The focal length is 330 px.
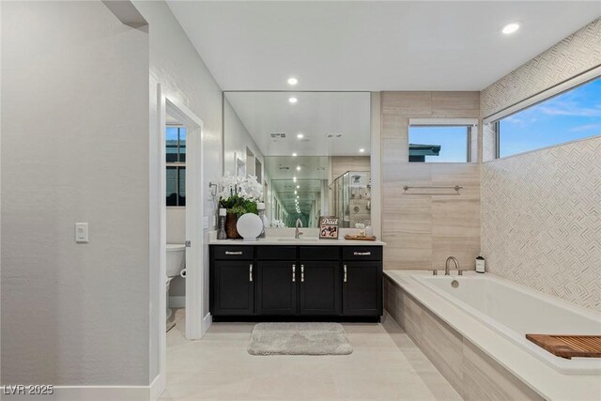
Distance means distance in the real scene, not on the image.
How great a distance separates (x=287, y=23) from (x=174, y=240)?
8.85 ft

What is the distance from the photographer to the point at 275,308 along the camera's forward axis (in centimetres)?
338

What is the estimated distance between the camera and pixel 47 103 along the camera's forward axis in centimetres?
200

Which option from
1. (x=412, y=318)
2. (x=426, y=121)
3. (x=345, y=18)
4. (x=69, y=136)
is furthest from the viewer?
(x=426, y=121)

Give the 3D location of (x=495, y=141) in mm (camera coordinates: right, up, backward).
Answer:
(2196, 667, -3686)

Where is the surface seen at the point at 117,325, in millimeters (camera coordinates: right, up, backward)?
(-1103, -754, -1976)

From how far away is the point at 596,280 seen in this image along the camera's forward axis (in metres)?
2.37

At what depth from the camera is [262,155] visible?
4074 millimetres

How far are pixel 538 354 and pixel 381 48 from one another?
2.41 metres

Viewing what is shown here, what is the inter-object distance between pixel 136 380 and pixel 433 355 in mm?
2080

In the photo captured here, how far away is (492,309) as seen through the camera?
10.7 ft

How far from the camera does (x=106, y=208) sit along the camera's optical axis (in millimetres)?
1984

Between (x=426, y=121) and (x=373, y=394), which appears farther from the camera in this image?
(x=426, y=121)

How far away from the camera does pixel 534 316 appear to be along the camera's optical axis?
2.74 m

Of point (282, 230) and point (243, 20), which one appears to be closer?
point (243, 20)

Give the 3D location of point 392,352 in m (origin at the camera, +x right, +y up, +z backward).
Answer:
(0.76, -1.27, -2.72)

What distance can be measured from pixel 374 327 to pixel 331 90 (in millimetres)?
2629

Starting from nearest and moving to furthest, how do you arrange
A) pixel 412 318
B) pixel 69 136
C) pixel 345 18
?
pixel 69 136 → pixel 345 18 → pixel 412 318

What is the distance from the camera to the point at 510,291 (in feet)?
10.1

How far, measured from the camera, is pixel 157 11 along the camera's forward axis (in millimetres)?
2070

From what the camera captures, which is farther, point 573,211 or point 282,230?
point 282,230

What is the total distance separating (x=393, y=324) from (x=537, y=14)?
2.88 m

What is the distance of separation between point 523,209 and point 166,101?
325 cm
